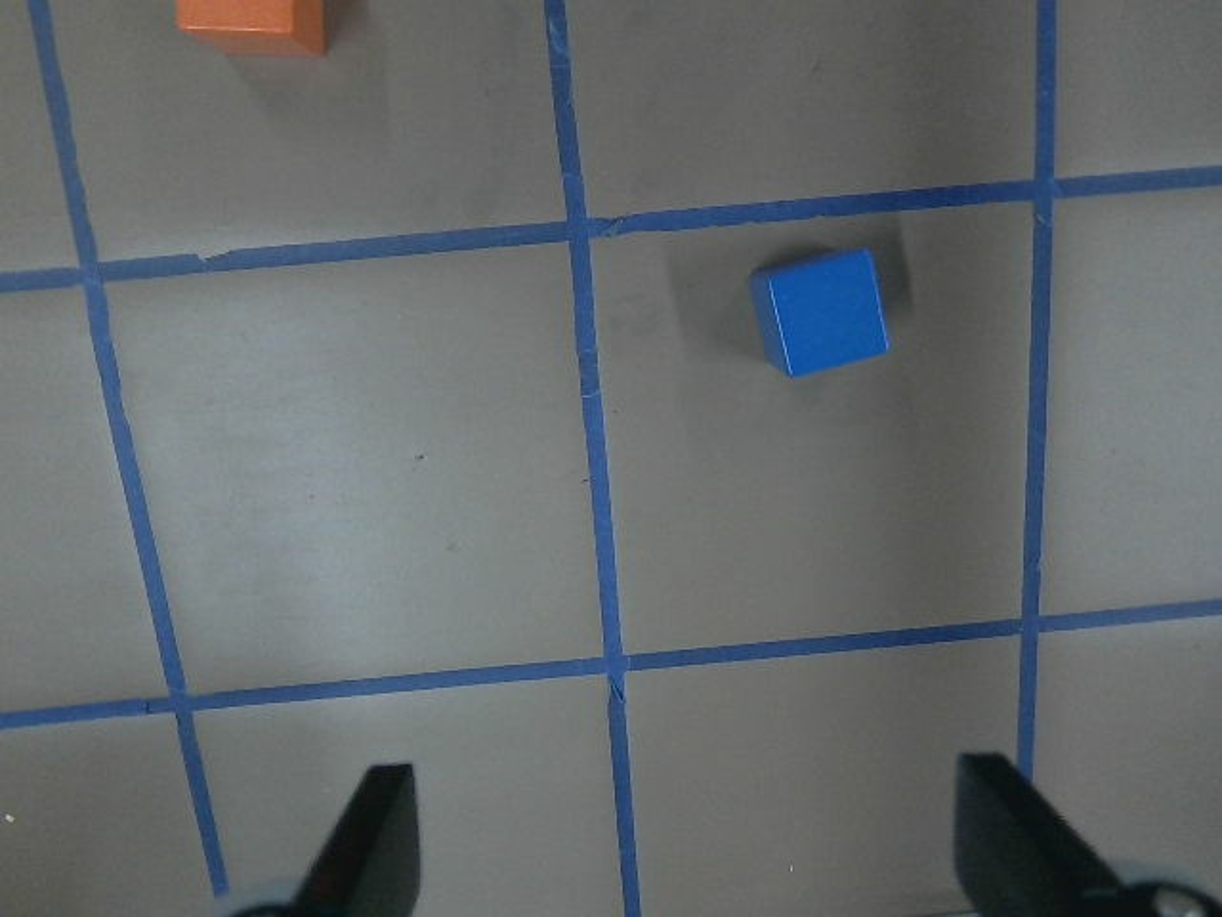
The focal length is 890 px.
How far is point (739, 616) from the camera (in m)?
0.498
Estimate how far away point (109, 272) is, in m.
0.443
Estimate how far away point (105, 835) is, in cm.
51.7
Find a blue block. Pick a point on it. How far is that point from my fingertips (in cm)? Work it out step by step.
Where the fingertips would meet: at (680, 778), depth: about 16.0 cm
Blue block: at (816, 306), depth: about 40.8 cm
Ahead = object depth - fingertip depth = 40.8 - 16.0 = 24.8 cm
Right of the fingertips: about 8.1 cm
Down from the fingertips: about -12.8 cm
Distance = sqrt(ahead^2 + right^2 + down^2) = sqrt(24.8^2 + 8.1^2 + (-12.8)^2) = 29.1 cm
